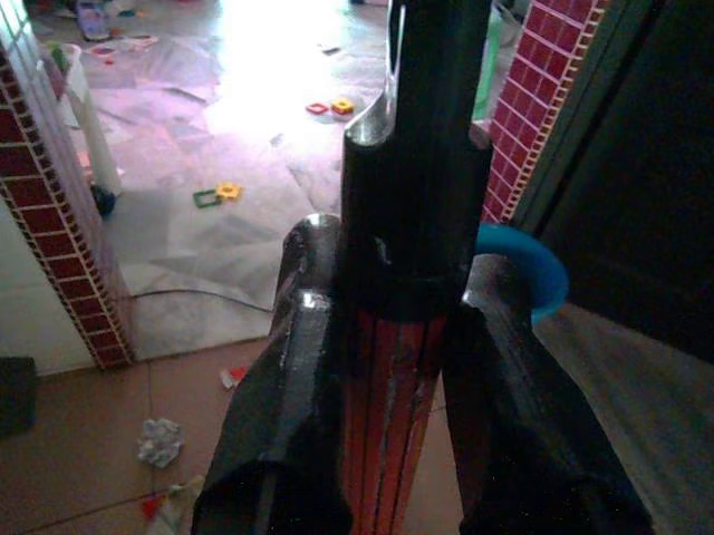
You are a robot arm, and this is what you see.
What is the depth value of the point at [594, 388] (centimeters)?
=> 102.1cm
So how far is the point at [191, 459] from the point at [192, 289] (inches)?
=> 16.4in
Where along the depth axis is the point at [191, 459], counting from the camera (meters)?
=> 0.826m
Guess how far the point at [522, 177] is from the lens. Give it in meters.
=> 1.006m
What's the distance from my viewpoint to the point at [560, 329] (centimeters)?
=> 113.5cm
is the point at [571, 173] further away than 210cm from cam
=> No
